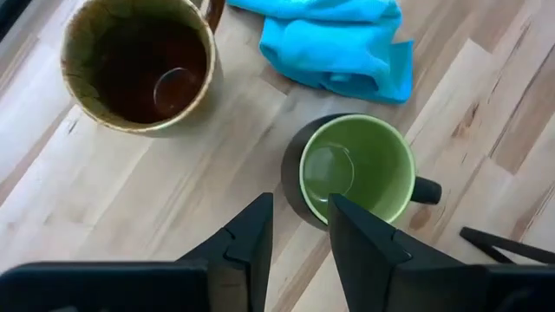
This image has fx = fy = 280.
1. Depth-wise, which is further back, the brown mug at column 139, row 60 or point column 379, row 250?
brown mug at column 139, row 60
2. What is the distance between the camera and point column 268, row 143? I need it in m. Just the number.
0.305
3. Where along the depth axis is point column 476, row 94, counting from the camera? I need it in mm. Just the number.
320
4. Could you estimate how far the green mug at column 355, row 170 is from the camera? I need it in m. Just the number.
0.294
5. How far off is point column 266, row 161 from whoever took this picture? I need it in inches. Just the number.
12.0
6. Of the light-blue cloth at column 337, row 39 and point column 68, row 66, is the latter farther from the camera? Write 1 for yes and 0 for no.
0
